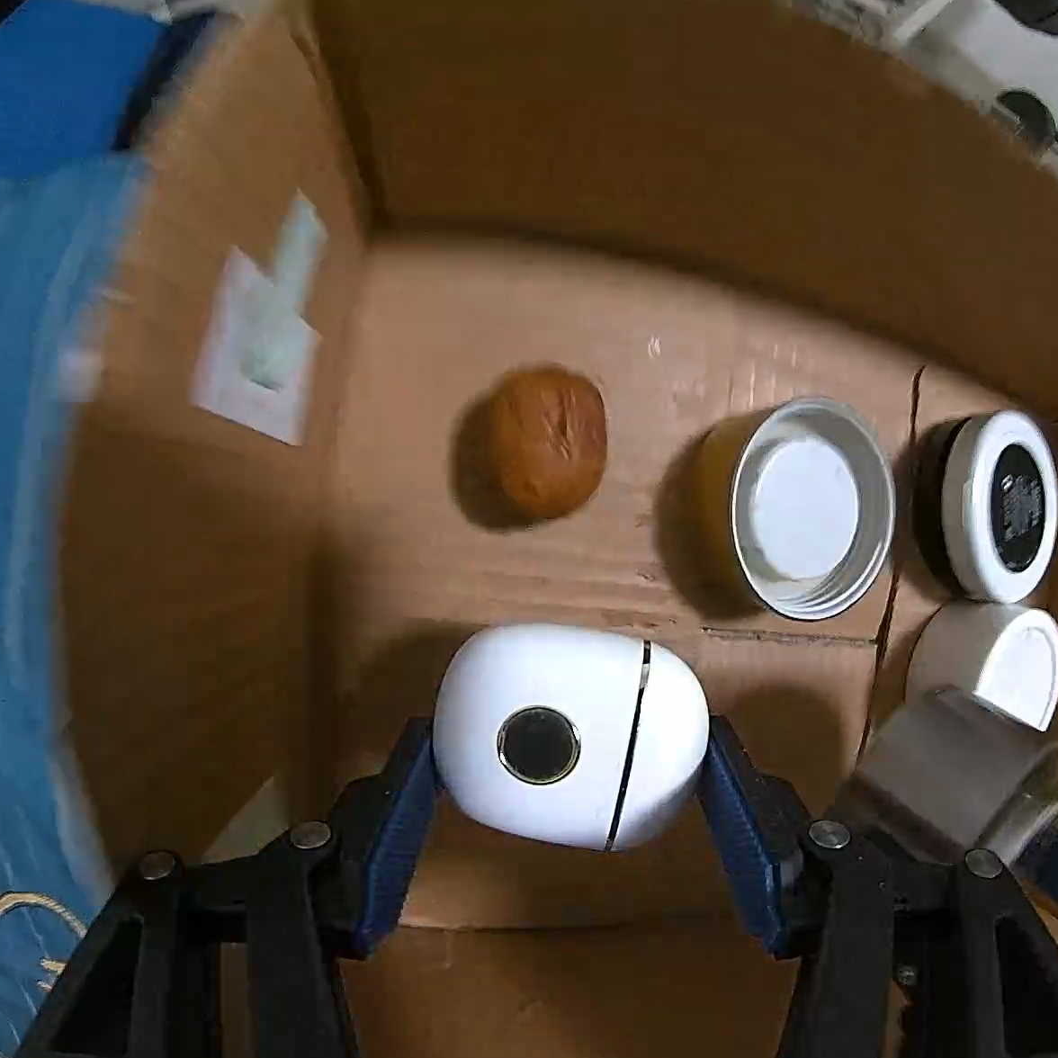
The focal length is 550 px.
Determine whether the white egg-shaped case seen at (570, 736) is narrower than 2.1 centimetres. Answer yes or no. No
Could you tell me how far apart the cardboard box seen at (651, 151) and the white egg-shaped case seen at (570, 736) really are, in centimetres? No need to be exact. 13 centimetres
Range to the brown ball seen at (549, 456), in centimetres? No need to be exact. 12 centimetres
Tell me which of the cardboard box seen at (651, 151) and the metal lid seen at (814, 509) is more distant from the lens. The metal lid
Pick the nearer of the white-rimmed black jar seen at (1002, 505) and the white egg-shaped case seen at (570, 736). The white egg-shaped case
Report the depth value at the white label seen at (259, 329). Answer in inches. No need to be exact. 3 inches
